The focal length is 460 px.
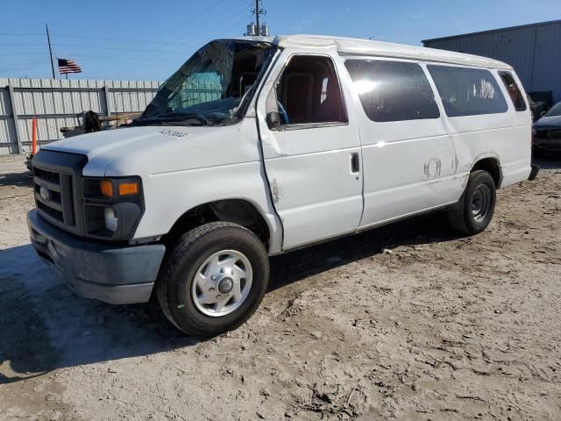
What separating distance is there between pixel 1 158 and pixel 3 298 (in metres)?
13.6

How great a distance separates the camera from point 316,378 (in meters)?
2.87

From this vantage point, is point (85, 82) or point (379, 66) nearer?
point (379, 66)

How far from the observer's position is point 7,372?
301cm

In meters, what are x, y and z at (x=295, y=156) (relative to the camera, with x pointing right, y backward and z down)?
(0.12, -3.54, -0.41)

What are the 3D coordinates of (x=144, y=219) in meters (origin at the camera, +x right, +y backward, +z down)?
(-0.85, -2.88, 0.06)

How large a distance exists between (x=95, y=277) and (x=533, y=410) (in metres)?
2.67

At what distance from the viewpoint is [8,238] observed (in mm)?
5926

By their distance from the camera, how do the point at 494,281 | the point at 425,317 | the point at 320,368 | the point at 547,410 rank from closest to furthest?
the point at 547,410
the point at 320,368
the point at 425,317
the point at 494,281

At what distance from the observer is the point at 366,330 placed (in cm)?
343

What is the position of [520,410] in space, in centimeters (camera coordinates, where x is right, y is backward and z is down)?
(130, -251, 109)

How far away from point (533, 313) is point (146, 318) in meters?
3.05

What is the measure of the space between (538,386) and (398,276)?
1.83 metres

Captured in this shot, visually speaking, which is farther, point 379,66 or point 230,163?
point 379,66

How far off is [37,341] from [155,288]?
106 cm

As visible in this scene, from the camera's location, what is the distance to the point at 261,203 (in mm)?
3395

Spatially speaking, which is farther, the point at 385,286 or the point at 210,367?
the point at 385,286

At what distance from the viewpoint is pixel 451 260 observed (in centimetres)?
485

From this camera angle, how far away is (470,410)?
254 centimetres

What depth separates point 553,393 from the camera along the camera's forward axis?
264 cm

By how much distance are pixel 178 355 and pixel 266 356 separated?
0.61 m

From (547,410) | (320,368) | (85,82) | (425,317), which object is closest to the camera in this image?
(547,410)

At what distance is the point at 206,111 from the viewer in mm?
3605
